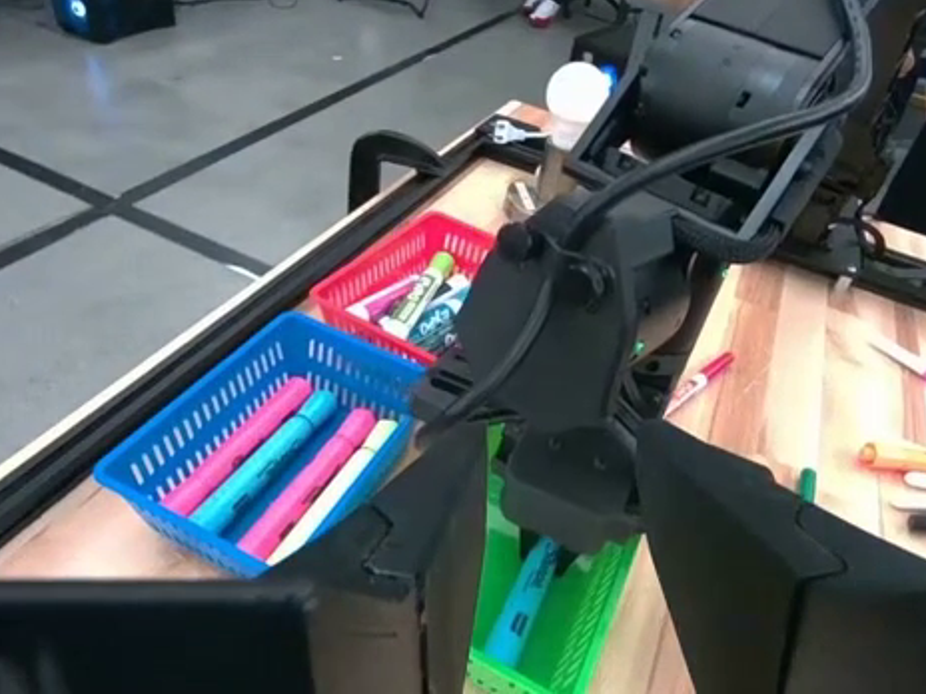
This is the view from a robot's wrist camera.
**What is the projected distance from the fingertips to the red plastic tray at [396, 258] along the approach direction?**
about 40.2 cm

**if the hand moves 11 cm straight ahead, does it still fall short of the green tray at [559, 661]**
yes

**Would lining up on the blue plastic tray at [298, 346] mean heading right?**
no

**Is the blue plastic tray at [298, 346] beyond where the jaws end up after a 20 cm advance along their pointing direction?**
yes

**on the wrist cam picture how far up or down is the green tray at [559, 661] from where the fingers aim**
down by 20.9 cm

